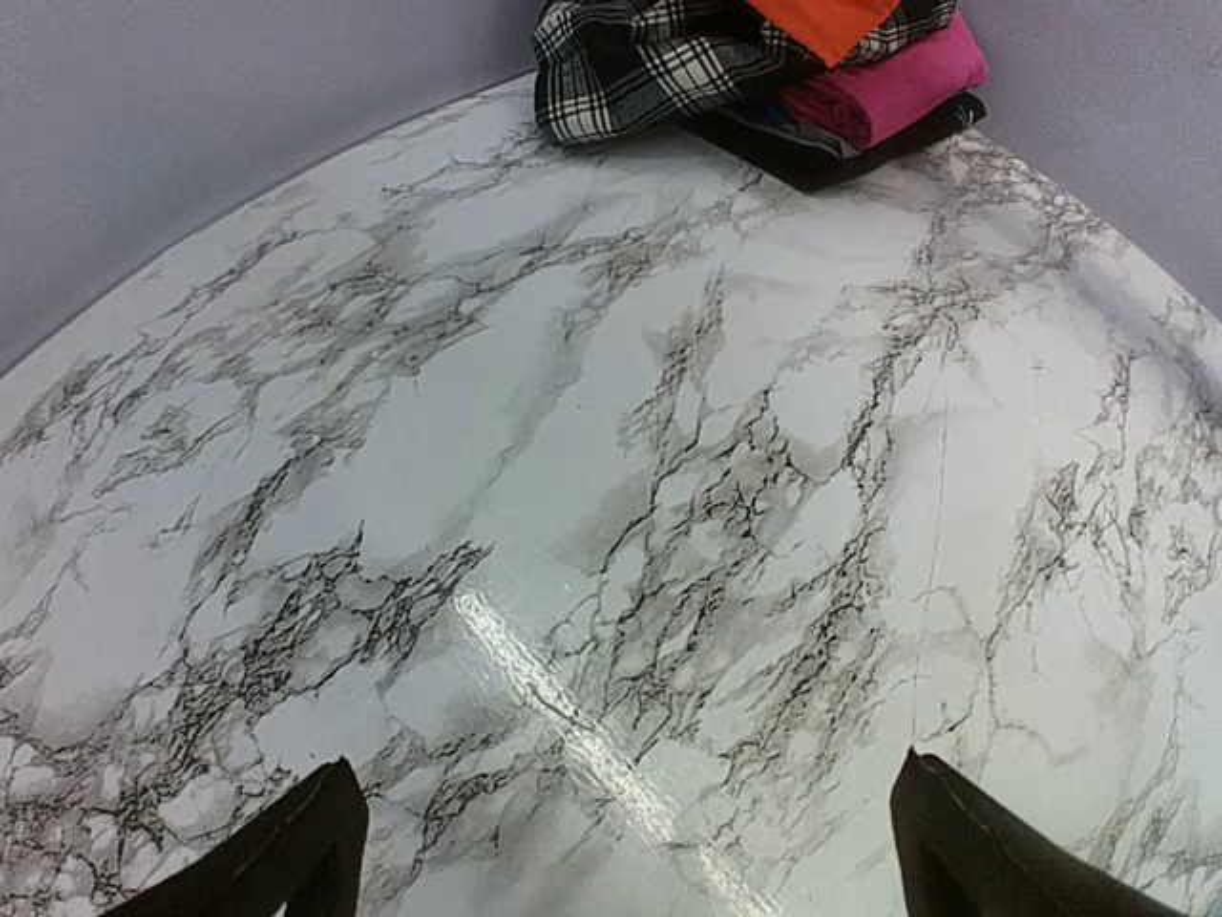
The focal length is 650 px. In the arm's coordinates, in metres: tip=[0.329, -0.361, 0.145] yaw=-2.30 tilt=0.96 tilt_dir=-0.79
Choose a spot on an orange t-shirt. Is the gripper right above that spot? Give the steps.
Orange t-shirt: at (829, 27)
Going straight down, the gripper lands at: (605, 810)
Offset right in the picture: about 0.110 m
Offset up in the picture: about 0.327 m
Picture right, in the arm's axes = (cos(yaw), sin(yaw)) = (cos(-2.30), sin(-2.30)) = (-0.666, -0.746)
Picture up, in the arm's axes = (-sin(yaw), cos(yaw)) = (0.746, -0.666)
Move = offset right * picture right + offset up * picture up = 0.110 * (-0.666, -0.746) + 0.327 * (0.746, -0.666) = (0.171, -0.300) m
Target = tip + move = (0.329, -0.361) + (0.171, -0.300) = (0.500, -0.661) m
Distance to move = sqrt(0.171^2 + (-0.300)^2) = 0.345 m
Lined up (within 0.02 m)? 0.345 >= 0.02, so no
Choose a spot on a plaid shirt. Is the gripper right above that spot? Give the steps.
Plaid shirt: at (625, 65)
Going straight down, the gripper lands at: (605, 810)
Offset right in the picture: about 0.009 m
Offset up in the picture: about 0.376 m
Picture right, in the arm's axes = (cos(yaw), sin(yaw)) = (cos(-2.30), sin(-2.30)) = (-0.666, -0.746)
Picture up, in the arm's axes = (-sin(yaw), cos(yaw)) = (0.746, -0.666)
Move = offset right * picture right + offset up * picture up = 0.009 * (-0.666, -0.746) + 0.376 * (0.746, -0.666) = (0.275, -0.257) m
Target = tip + move = (0.329, -0.361) + (0.275, -0.257) = (0.604, -0.618) m
Distance to move = sqrt(0.275^2 + (-0.257)^2) = 0.376 m
Lined up (within 0.02 m)? 0.376 >= 0.02, so no
